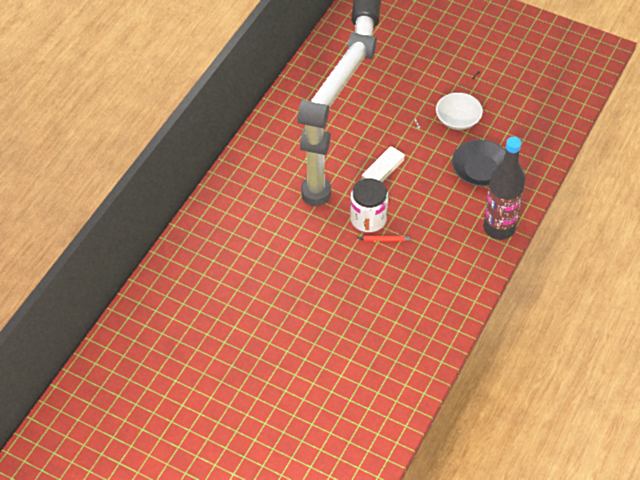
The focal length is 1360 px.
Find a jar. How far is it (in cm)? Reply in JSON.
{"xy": [369, 205], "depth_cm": 303.8}
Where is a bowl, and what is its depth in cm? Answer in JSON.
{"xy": [459, 111], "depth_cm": 333.0}
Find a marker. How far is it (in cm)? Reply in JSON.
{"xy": [385, 238], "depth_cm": 309.8}
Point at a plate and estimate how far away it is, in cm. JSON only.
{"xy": [477, 161], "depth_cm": 323.7}
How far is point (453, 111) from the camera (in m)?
3.330
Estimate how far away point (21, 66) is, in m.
4.537
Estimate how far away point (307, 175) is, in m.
3.114
